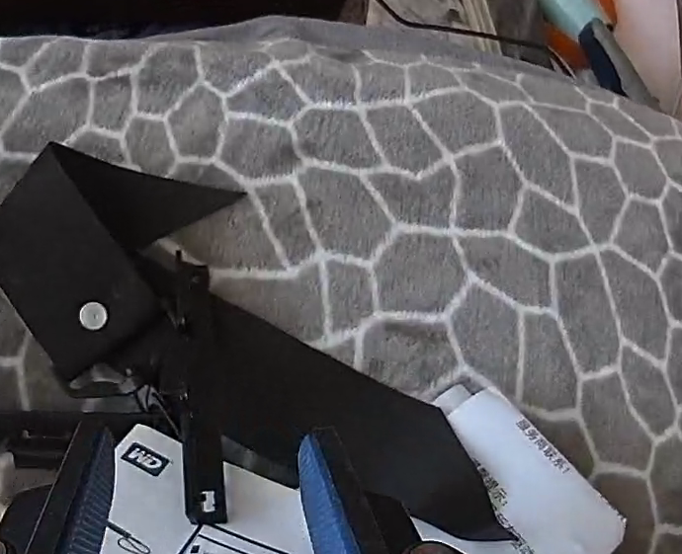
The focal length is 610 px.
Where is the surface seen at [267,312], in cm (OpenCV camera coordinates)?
(-2.4, 1.2, 19.8)

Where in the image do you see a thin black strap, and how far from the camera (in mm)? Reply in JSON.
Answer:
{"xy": [202, 417], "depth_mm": 168}

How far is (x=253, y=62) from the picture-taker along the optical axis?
9.44 inches

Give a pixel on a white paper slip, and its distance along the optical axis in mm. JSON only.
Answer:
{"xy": [528, 486], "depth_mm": 164}

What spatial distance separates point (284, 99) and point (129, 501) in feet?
0.524

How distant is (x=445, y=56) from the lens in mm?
273

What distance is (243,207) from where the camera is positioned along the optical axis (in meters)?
0.212

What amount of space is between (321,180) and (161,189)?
2.29 inches

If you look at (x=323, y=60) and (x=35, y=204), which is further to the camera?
(x=323, y=60)

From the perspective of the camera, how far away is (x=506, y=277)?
21.3 cm

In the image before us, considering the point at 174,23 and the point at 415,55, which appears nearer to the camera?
the point at 415,55

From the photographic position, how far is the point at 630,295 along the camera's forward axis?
217 mm

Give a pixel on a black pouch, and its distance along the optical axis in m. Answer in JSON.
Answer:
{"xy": [93, 259], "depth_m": 0.179}

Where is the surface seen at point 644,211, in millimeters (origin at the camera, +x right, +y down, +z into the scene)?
(130, -27, 234)

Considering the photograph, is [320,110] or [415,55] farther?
[415,55]

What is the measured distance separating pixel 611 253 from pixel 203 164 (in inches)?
6.33

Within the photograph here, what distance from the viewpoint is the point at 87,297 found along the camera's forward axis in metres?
0.177

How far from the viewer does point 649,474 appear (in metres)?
0.190

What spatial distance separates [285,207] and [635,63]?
1.673 feet

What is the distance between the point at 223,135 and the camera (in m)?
0.223
